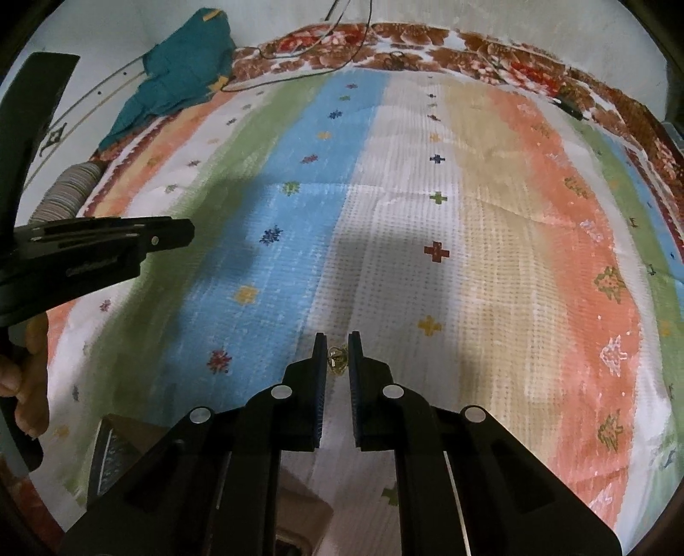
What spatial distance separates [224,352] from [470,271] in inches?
7.64

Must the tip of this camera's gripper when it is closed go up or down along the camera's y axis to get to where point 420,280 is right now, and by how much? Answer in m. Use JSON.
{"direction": "up", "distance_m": 0.035}

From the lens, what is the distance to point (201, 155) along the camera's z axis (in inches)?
12.84

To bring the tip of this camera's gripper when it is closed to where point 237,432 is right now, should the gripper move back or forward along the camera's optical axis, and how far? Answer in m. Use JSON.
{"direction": "back", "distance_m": 0.070}

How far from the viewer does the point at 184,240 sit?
14.5cm

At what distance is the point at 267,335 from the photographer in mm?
181

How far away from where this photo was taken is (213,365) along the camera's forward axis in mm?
173

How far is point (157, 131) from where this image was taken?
45.7 cm

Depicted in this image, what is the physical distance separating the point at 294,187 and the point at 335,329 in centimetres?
15.5

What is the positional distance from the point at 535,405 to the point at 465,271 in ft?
0.372

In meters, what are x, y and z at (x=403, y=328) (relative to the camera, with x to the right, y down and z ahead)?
(0.041, 0.033, 0.169)

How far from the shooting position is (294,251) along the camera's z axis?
0.213m

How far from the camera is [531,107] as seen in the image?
0.321m

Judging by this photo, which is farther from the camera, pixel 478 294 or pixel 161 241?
pixel 478 294

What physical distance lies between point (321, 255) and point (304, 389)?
5.39 inches

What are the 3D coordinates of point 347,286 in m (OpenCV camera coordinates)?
(0.004, 0.005, 0.190)

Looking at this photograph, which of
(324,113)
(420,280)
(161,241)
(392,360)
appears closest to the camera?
(161,241)

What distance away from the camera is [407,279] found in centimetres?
18.6

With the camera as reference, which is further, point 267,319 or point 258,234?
point 258,234

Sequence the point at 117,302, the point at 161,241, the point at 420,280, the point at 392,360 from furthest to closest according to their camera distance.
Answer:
the point at 117,302
the point at 420,280
the point at 392,360
the point at 161,241

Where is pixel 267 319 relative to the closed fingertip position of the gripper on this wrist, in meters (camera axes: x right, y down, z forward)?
(-0.056, -0.007, 0.058)

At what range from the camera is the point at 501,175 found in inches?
9.02

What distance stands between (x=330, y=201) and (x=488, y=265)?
148 mm

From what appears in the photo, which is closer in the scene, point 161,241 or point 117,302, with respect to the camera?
point 161,241

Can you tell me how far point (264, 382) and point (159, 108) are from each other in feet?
2.647

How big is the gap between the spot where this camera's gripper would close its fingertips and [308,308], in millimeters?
65

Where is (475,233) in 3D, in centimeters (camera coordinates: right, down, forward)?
(11.1, -3.8, 19.6)
